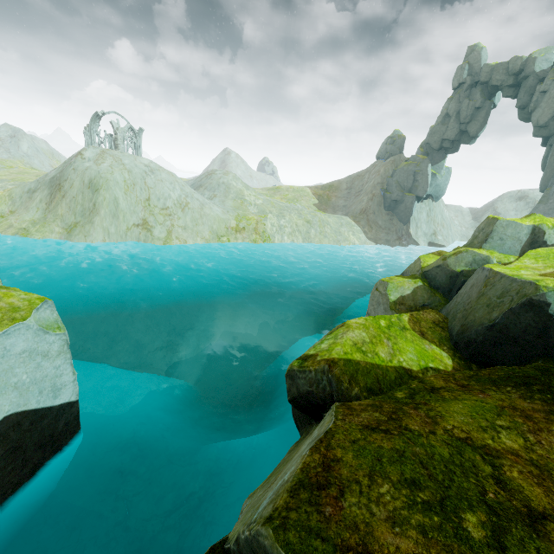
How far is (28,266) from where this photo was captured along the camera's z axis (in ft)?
79.1

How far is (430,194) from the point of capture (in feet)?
162

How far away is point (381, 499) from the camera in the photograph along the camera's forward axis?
3205 millimetres

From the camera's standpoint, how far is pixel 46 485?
8.01 meters

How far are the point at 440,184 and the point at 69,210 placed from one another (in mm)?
56468

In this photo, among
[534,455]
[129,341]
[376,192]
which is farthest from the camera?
[376,192]

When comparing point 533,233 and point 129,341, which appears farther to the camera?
point 129,341

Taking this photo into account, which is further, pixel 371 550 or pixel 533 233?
pixel 533 233

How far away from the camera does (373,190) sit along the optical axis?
49.4 m

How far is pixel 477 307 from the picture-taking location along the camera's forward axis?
8.55 m

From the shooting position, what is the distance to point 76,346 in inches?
847

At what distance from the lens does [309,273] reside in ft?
113

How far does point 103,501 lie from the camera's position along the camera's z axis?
8906 mm

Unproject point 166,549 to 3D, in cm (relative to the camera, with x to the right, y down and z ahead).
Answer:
(-327, 807, 821)

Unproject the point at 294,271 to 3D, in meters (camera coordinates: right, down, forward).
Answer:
(2.22, -0.70, 34.62)

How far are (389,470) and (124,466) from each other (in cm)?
1042

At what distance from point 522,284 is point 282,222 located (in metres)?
32.9

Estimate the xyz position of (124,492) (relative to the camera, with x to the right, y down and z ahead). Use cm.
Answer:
(-508, 718, 920)

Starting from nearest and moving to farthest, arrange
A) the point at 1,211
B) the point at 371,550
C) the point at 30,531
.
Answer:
the point at 371,550 < the point at 30,531 < the point at 1,211

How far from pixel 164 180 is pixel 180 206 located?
335 centimetres

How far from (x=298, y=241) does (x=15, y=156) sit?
64.8 metres

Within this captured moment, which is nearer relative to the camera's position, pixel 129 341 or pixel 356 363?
pixel 356 363

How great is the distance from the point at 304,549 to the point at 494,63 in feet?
193
